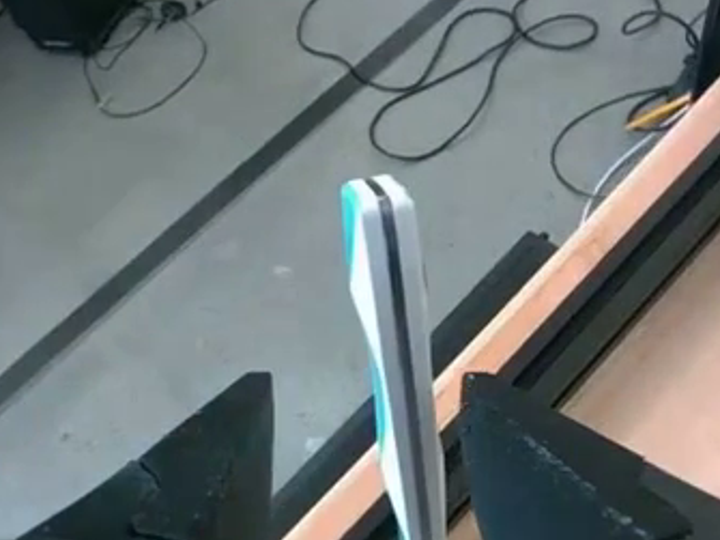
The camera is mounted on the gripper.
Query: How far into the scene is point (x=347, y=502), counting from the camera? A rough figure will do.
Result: ~0.24 m
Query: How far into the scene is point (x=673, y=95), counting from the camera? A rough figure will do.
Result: ~1.43 m
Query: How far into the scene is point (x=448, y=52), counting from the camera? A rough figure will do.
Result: ~1.69 m
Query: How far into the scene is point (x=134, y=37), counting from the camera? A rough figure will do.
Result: ~2.13 m
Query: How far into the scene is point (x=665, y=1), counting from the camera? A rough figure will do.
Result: ~1.58 m
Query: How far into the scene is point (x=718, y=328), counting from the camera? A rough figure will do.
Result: ~0.25 m
